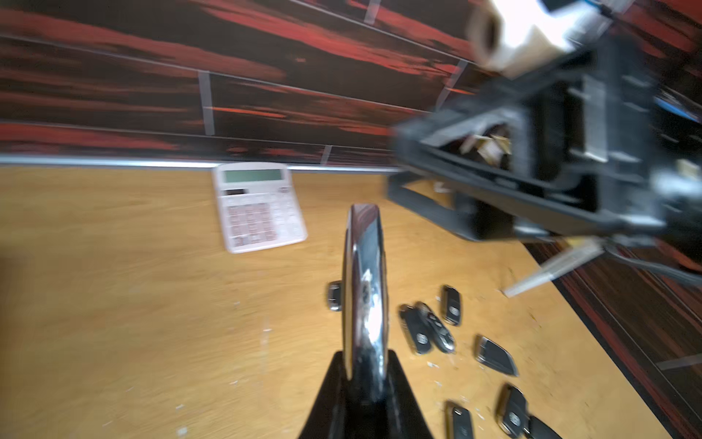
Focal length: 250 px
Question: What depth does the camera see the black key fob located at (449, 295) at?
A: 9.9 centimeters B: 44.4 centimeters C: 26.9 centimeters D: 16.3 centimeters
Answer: B

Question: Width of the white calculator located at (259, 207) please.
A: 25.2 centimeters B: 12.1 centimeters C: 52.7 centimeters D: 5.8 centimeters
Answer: B

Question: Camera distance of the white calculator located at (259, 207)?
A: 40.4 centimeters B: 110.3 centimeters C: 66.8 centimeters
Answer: A

